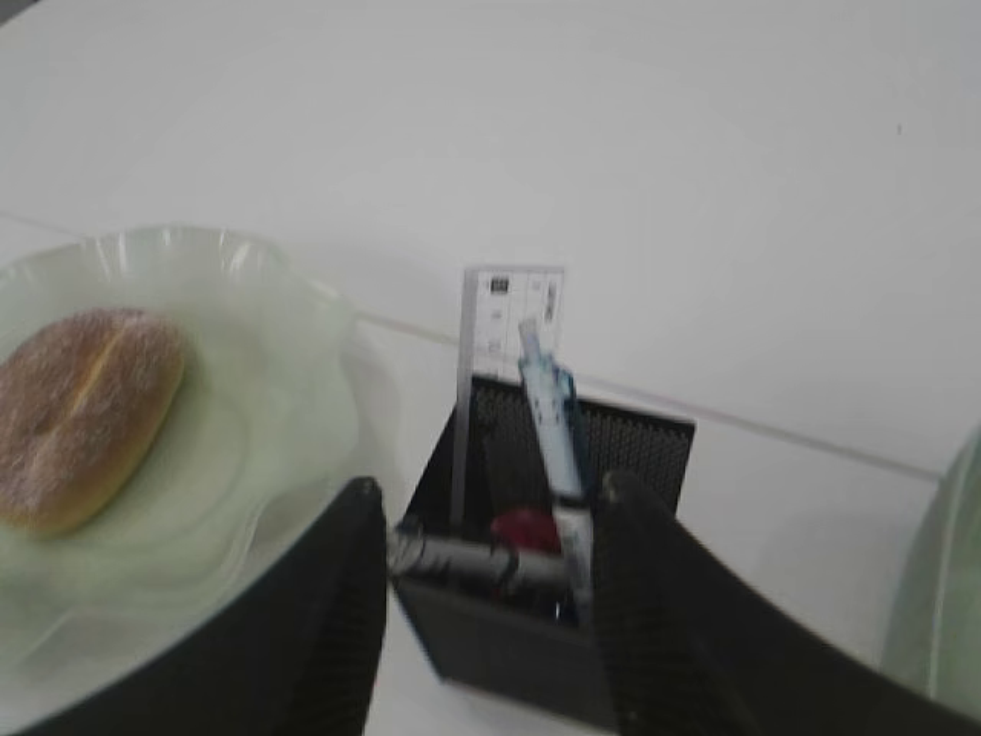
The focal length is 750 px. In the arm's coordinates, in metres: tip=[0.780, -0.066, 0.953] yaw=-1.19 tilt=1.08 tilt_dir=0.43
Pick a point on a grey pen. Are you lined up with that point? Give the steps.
Grey pen: pixel (477, 563)
Going straight down, the gripper lands at: (522, 729)
Gap right in the image ≈ -0.009 m
Gap up in the image ≈ 0.024 m
Image right, in the arm's axes = (cos(yaw), sin(yaw)) = (cos(-1.19), sin(-1.19)) = (0.372, -0.928)
Image up, in the arm's axes = (-sin(yaw), cos(yaw)) = (0.928, 0.372)
Move = gap right · image right + gap up · image up = -0.009 · (0.372, -0.928) + 0.024 · (0.928, 0.372) = (0.019, 0.017) m
New position = tip + move = (0.780, -0.066) + (0.019, 0.017) = (0.799, -0.049) m
Distance to move = √(0.019² + 0.017²) = 0.025 m
Lined up (within 0.02 m)? 0.025 ≥ 0.02, so no
